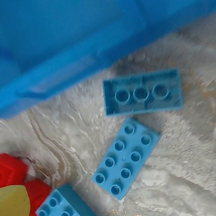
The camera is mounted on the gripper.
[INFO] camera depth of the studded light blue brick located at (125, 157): 7 in
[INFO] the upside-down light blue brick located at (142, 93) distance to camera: 7 in
